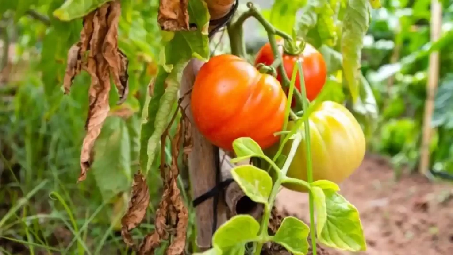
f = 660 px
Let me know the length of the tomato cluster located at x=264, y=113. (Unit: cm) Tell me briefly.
It measures roughly 14.9 cm.
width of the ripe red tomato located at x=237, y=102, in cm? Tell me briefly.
8.0 cm or so.
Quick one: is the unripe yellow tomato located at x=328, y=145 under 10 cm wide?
Yes
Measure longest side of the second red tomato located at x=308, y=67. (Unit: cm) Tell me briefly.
6.6 cm.
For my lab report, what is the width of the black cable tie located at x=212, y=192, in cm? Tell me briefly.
Something like 0.7 cm.
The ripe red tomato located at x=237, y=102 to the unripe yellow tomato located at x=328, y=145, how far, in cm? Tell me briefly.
Best guess: 9.3 cm.
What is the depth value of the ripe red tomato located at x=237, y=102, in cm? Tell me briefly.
Its depth is about 52.1 cm.
